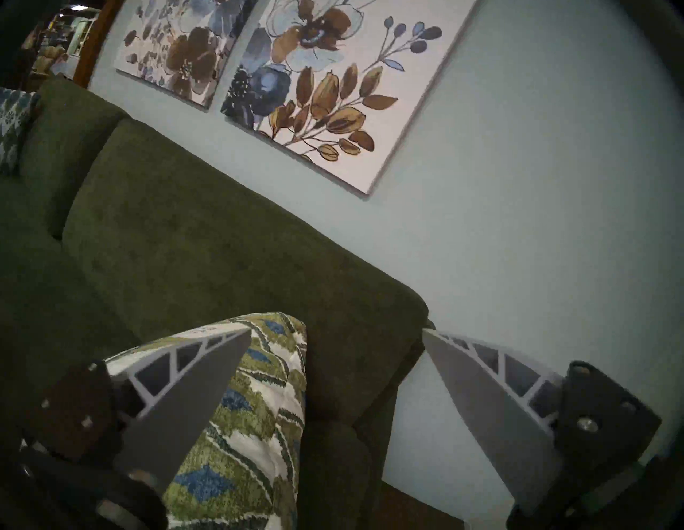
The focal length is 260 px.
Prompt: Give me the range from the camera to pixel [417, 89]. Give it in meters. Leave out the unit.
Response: 0.656

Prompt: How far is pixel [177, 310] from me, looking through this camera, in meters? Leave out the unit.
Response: 0.529

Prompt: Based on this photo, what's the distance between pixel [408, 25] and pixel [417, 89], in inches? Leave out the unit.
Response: 7.5

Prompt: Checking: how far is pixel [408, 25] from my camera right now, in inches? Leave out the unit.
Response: 24.0

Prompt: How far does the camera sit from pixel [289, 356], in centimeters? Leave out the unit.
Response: 34.7

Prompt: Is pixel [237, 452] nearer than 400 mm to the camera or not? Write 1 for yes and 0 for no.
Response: 1

